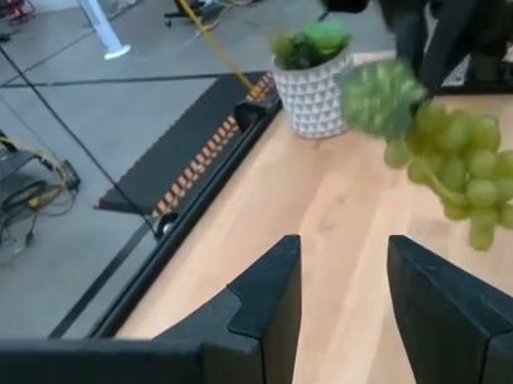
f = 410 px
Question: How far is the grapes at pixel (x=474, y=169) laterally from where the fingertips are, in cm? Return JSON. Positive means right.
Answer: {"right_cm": 9.4}

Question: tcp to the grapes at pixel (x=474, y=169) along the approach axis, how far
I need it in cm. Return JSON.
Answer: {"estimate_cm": 14.4}

